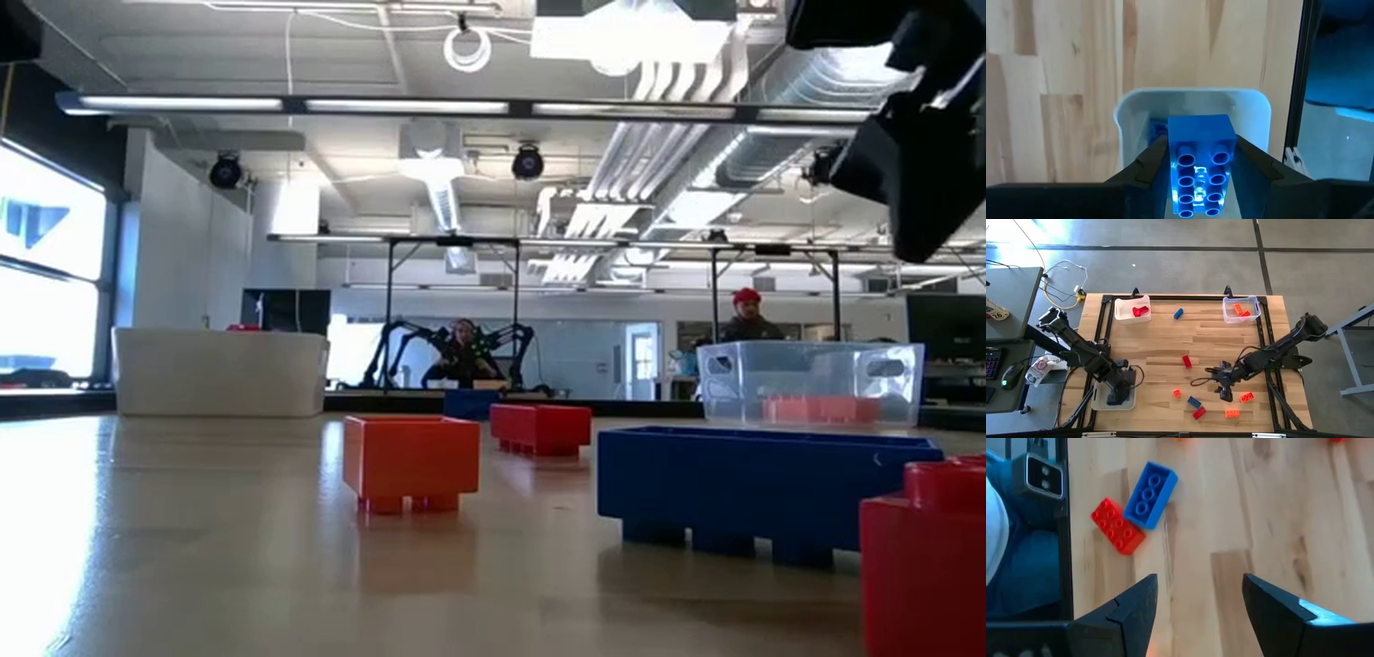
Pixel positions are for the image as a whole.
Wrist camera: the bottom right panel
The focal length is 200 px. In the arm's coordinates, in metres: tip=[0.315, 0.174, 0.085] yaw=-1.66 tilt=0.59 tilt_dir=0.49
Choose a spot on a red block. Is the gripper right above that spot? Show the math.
Red block: at (1118, 525)
Spot straight below the gripper: (1226, 577)
Offset right in the picture ~ -0.111 m
Offset up in the picture ~ 0.055 m
Picture right, in the arm's axes = (cos(yaw), sin(yaw)) = (cos(-1.66), sin(-1.66)) = (-0.089, -0.996)
Picture up, in the arm's axes = (-sin(yaw), cos(yaw)) = (0.996, -0.089)
Move = offset right * picture right + offset up * picture up = -0.111 * (-0.089, -0.996) + 0.055 * (0.996, -0.089) = (0.065, 0.106) m
Target = tip + move = (0.315, 0.174) + (0.065, 0.106) = (0.380, 0.280) m
Distance to move = sqrt(0.065**2 + 0.106**2) = 0.124 m
Lined up (within 0.02 m)? 0.124 >= 0.02, so no
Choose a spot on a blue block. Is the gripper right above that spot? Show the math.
Blue block: at (1151, 493)
Spot straight below the gripper: (1226, 577)
Offset right in the picture ~ -0.073 m
Offset up in the picture ~ 0.088 m
Picture right, in the arm's axes = (cos(yaw), sin(yaw)) = (cos(-1.66), sin(-1.66)) = (-0.089, -0.996)
Picture up, in the arm's axes = (-sin(yaw), cos(yaw)) = (0.996, -0.089)
Move = offset right * picture right + offset up * picture up = -0.073 * (-0.089, -0.996) + 0.088 * (0.996, -0.089) = (0.094, 0.065) m
Target = tip + move = (0.315, 0.174) + (0.094, 0.065) = (0.409, 0.239) m
Distance to move = sqrt(0.094**2 + 0.065**2) = 0.114 m
Lined up (within 0.02 m)? 0.114 >= 0.02, so no
